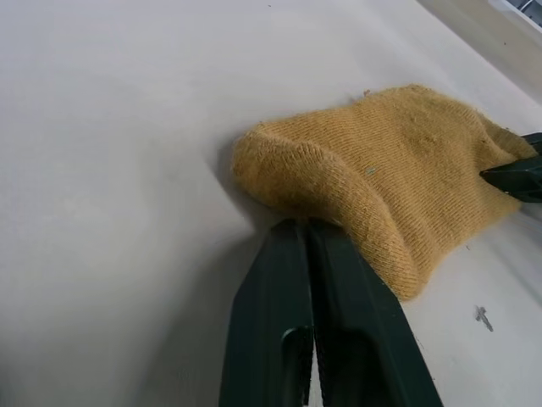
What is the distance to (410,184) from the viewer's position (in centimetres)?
13.0

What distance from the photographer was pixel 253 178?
103 millimetres

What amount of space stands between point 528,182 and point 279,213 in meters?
0.132

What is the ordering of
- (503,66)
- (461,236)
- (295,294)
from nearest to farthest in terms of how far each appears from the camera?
(295,294)
(461,236)
(503,66)

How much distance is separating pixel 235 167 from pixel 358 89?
0.332 ft

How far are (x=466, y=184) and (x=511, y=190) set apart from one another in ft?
0.115

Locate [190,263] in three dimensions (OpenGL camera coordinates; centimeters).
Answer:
(-2.1, -1.5, -8.7)

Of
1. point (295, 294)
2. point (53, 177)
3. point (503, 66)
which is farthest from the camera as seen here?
point (503, 66)

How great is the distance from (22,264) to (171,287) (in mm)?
33

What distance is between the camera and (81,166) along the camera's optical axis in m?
0.092

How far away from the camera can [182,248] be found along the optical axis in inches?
3.50

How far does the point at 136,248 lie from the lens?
3.34 inches

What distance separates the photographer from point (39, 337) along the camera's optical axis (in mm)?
68

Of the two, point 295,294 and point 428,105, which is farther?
point 428,105

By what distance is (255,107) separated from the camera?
5.12 inches

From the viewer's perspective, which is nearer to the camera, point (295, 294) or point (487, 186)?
point (295, 294)

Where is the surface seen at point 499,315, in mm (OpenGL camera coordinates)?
(83, -40, -122)

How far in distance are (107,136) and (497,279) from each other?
0.497ft

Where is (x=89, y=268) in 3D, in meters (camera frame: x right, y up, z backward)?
(-0.043, -0.015, -0.078)

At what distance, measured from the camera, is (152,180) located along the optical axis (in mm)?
97

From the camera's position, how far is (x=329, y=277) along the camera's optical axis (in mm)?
68

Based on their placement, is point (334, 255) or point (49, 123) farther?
point (49, 123)

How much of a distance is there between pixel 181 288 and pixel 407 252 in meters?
0.067
